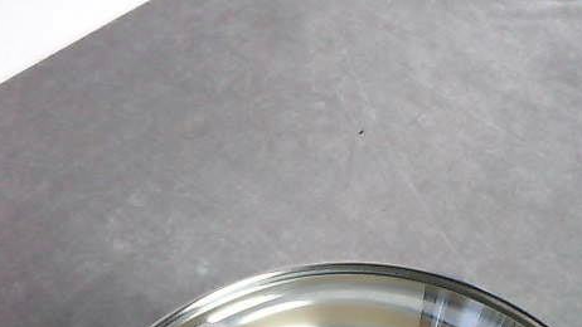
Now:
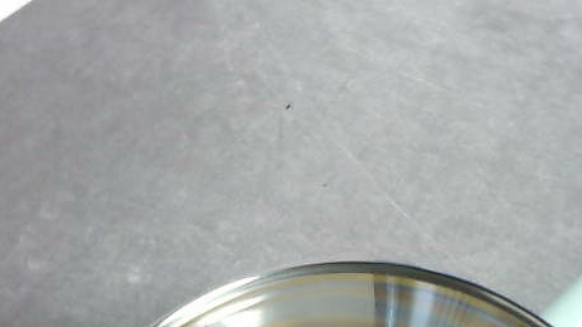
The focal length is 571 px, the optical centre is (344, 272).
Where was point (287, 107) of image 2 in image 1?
[360, 133]
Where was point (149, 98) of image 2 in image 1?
[237, 108]
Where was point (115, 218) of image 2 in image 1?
[193, 213]
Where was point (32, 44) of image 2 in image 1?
[141, 43]
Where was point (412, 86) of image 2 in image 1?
[480, 127]
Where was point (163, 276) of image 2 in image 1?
[227, 272]
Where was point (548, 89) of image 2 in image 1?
out of view
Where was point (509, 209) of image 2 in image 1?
[553, 259]
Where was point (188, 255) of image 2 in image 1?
[251, 257]
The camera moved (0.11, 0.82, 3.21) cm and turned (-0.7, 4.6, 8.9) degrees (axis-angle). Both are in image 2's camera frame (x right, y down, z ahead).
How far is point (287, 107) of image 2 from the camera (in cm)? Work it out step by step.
In image 1: (360, 133)
Lens distortion: small
Corrected for the turn = (360, 133) rotated by (0.7, -4.6, -8.9) degrees = (292, 128)
Disparity in y = 128 - 107 = 21 px
Pixels from centre = 128 - 272 = -144 px
Depth = (focal length · move down - pixels from centre · move ahead) / disparity = (571 · 0.82 - (-144) · 3.21) / 21 = (468.22 - (-462.24)) / 21 = 930.46 / 21 = 44.3 cm
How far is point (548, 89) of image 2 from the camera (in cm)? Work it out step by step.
In image 1: out of view, so can't triangulate
Depth by eye ≈ 46.7 cm
